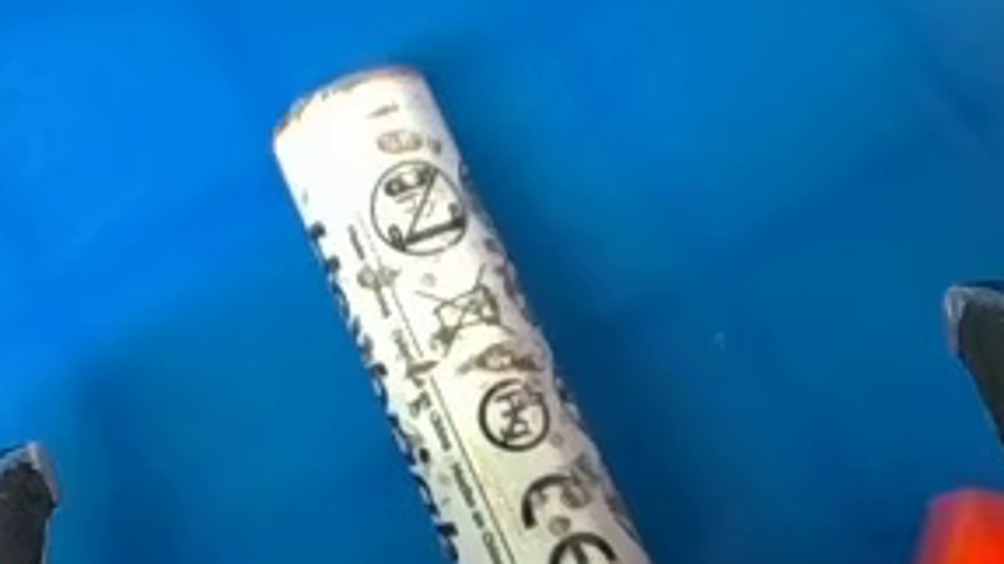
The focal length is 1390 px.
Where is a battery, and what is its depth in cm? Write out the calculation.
Position in the image: (467, 422)
Edge pixels: (385, 404), (541, 333)
Apparent size = sqrt((541 - 385)^2 + (404 - 333)^2) = 171 px
Real size ≈ 1.4 cm
Distance = focal length * real size / apparent size = 1390 * 1.4 / 171 = 11.4 cm
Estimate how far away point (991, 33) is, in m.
0.131
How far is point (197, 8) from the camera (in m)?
0.137
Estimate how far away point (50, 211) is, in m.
0.134
